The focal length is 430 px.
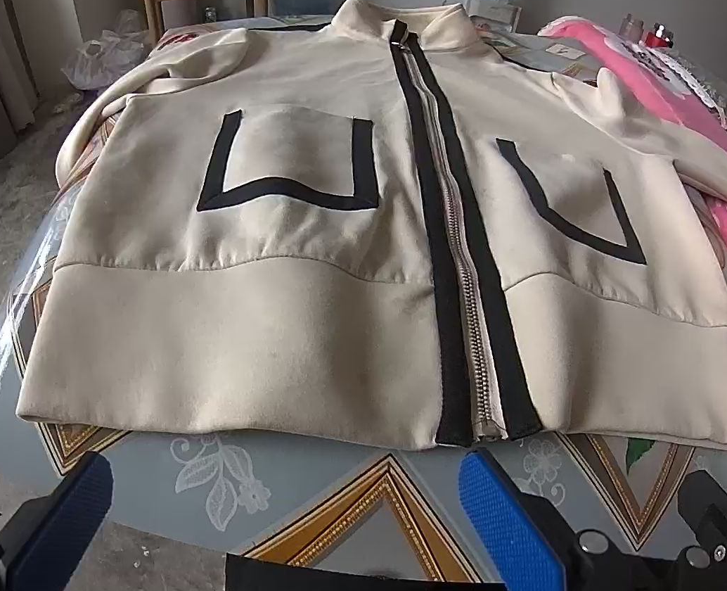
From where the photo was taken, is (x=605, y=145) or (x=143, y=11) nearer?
(x=605, y=145)

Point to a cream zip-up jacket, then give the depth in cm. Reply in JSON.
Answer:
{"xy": [284, 309], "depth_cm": 18.7}

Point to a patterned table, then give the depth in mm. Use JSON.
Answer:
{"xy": [320, 492], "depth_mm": 165}

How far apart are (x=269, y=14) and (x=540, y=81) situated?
5.214 feet

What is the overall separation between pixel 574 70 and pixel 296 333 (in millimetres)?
625

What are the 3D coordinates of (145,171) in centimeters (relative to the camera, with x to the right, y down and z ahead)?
(-14.0, -8.6, 25.1)

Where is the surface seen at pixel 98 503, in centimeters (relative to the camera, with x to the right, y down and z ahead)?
(-6.2, 4.9, 7.9)

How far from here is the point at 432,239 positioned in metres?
0.244

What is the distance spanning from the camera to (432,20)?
0.482 m

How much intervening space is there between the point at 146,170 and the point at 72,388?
0.159 m

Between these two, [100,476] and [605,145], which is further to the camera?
[605,145]

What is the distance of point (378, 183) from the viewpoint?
26.4 cm

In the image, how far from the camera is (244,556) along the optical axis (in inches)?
5.81

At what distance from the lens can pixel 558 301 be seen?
211 mm

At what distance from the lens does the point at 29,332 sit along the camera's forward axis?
187 mm

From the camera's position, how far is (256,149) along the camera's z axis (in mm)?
261

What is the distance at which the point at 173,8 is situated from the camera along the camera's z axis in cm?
137.3

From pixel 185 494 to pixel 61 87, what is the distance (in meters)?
1.806
